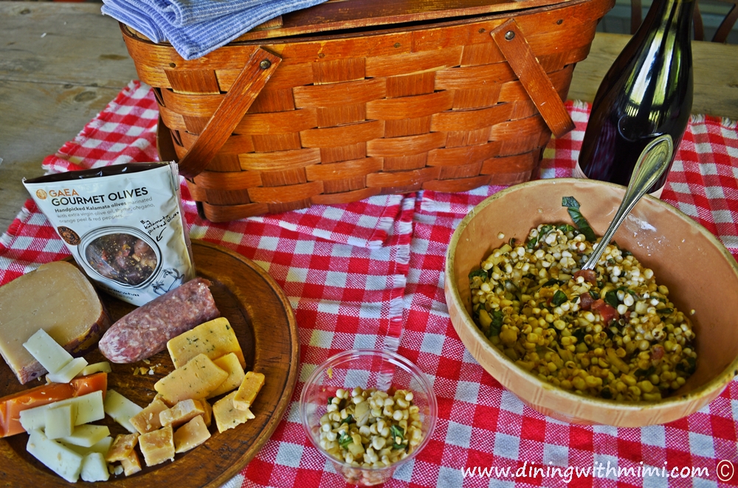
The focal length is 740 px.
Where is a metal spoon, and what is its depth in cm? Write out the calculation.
Pixel: (636, 187)
Edges: (587, 268), (668, 136)
Size in pixels = √((668 - 587)² + (268 - 136)²) = 155 px
Physical size ≈ 12.6 cm
Distance from the camera = focal length · physical size / size in pixels = 740 · 12.6 / 155 = 60.2 cm
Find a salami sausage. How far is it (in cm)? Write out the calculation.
Pixel: (159, 322)
Edges: (102, 354), (210, 294)
Size in pixels = √((210 - 102)² + (354 - 294)²) = 124 px
Physical size ≈ 9.9 cm
Distance from the camera = focal length · physical size / size in pixels = 740 · 9.9 / 124 = 59.1 cm
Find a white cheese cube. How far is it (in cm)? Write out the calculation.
Pixel: (81, 403)
Edges: (21, 420), (102, 404)
Size in pixels = √((102 - 21)² + (420 - 404)²) = 83 px
Physical size ≈ 6.2 cm
Distance from the camera = focal length · physical size / size in pixels = 740 · 6.2 / 83 = 55.3 cm
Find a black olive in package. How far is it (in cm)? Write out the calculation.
Pixel: (122, 225)
Edges: (46, 175), (192, 277)
Size in pixels = √((192 - 46)² + (277 - 175)²) = 178 px
Physical size ≈ 14.3 cm
Distance from the camera = focal length · physical size / size in pixels = 740 · 14.3 / 178 = 59.4 cm
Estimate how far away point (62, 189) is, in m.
0.565
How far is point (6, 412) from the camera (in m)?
0.544
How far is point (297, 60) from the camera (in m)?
0.579
